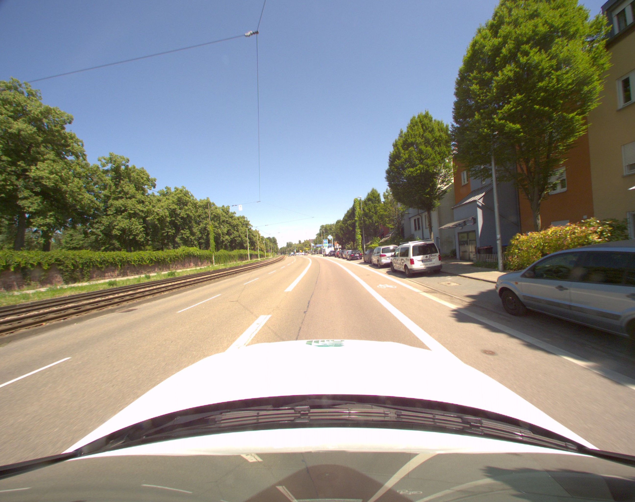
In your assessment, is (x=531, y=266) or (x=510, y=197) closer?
(x=531, y=266)

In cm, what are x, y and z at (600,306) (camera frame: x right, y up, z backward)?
(419, -84, -358)

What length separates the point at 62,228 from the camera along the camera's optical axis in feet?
81.0

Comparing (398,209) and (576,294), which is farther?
(398,209)

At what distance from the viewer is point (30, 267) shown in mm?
17273

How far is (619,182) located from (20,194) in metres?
38.9

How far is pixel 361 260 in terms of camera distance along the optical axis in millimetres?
32240

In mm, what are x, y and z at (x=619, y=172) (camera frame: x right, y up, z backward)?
(12313, 3125, -9828)

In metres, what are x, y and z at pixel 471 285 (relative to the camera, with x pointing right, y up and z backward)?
(5.57, -1.33, -8.84)

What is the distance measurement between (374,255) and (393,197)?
5742 millimetres

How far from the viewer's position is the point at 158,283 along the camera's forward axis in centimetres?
1850

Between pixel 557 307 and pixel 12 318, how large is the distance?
16301 mm

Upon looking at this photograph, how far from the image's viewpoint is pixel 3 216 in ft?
62.4

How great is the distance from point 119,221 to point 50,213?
6.66m

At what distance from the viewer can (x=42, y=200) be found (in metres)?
20.6

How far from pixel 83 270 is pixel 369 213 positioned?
115 feet

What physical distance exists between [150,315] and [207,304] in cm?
165

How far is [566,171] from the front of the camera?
39.2 ft

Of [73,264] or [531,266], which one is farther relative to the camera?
[73,264]

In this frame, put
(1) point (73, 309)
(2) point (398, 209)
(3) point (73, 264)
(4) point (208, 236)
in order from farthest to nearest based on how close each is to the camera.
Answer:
1. (4) point (208, 236)
2. (2) point (398, 209)
3. (3) point (73, 264)
4. (1) point (73, 309)

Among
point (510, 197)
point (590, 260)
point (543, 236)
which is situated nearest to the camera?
point (590, 260)

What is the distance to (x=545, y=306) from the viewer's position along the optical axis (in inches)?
178

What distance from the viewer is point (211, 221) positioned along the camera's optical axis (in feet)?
182
